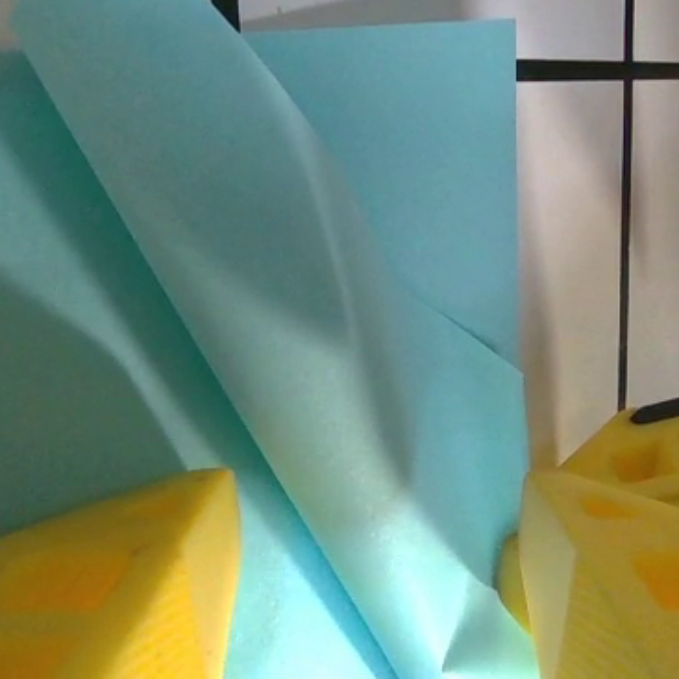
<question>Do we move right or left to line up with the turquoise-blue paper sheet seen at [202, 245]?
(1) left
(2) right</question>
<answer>(1) left</answer>
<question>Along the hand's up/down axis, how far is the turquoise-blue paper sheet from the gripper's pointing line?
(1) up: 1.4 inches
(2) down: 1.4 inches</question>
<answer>(1) up: 1.4 inches</answer>
